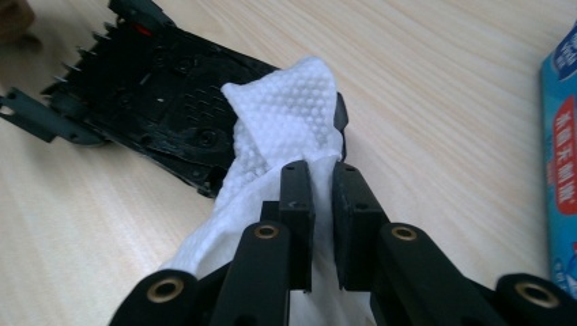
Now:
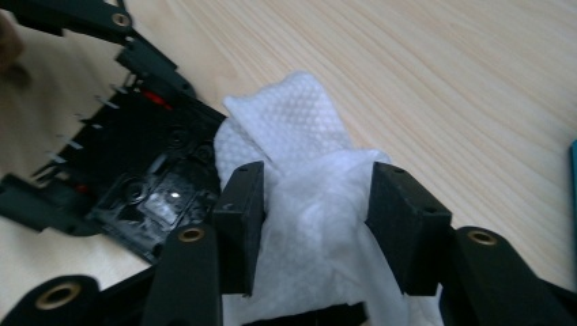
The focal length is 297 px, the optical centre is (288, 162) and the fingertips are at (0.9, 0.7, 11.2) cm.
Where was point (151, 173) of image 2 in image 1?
[139, 84]
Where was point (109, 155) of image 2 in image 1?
[104, 74]
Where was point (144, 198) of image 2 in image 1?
[133, 104]
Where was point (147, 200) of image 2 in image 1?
[136, 105]
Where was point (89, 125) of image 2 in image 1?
[87, 53]
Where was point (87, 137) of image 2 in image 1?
[87, 63]
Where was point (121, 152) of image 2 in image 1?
[114, 71]
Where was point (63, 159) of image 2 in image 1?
[67, 80]
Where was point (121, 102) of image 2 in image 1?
[114, 35]
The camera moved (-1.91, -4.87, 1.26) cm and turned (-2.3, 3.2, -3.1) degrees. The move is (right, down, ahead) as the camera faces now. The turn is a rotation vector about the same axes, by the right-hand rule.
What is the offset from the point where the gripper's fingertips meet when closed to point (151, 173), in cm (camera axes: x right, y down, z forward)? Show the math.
Same point in image 1: (139, 84)
Lens distortion: small
Without the rotation = (139, 84) rotated by (2.3, -3.2, 3.1) degrees = (121, 60)
Parallax in y = 60 - 173 = -113 px
Pixels from centre = 60 - 162 = -102 px
Depth = (focal length · move down - pixels from centre · move ahead) / parallax = (297 · (-4.87) - (-102) · 1.26) / (-113) = (-1446.39 - (-128.52)) / (-113) = -1317.87 / (-113) = 11.7 cm
Right of the camera = (x - centre x) · depth / focal length = (151 - 288) · 11.7 / 297 = -5.4 cm
Down from the camera = (y - centre y) · depth / focal length = (173 - 162) · 11.7 / 297 = 0.4 cm
From the fingertips = (right, down, depth) - fingertips = (-5.4, 0.4, 11.7) - (0.9, 0.7, 11.2) = (-6.3, -0.3, 0.5) cm
Between the fingers? no
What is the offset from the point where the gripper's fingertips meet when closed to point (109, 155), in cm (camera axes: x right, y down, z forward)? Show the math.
Same point in image 1: (104, 74)
Lens distortion: small
Without the rotation = (104, 74) rotated by (2.3, -3.2, 3.1) degrees = (83, 46)
Parallax in y = 46 - 155 = -109 px
Pixels from centre = 46 - 162 = -116 px
Depth = (focal length · move down - pixels from centre · move ahead) / parallax = (297 · (-4.87) - (-116) · 1.26) / (-109) = (-1446.39 - (-146.16)) / (-109) = -1300.23 / (-109) = 11.9 cm
Right of the camera = (x - centre x) · depth / focal length = (109 - 288) · 11.9 / 297 = -7.2 cm
Down from the camera = (y - centre y) · depth / focal length = (155 - 162) · 11.9 / 297 = -0.3 cm
From the fingertips = (right, down, depth) - fingertips = (-7.2, -0.3, 11.9) - (0.9, 0.7, 11.2) = (-8.1, -1.0, 0.7) cm
Between the fingers? no
